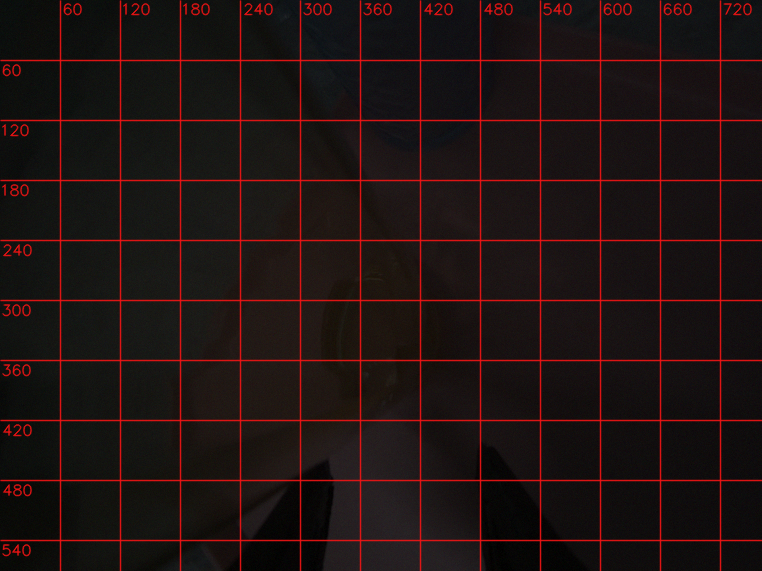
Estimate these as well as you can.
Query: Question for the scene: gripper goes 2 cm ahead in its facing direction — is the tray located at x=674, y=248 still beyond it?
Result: Yes
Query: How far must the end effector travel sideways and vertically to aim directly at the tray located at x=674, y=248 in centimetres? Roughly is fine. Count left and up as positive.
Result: (-11, 4)
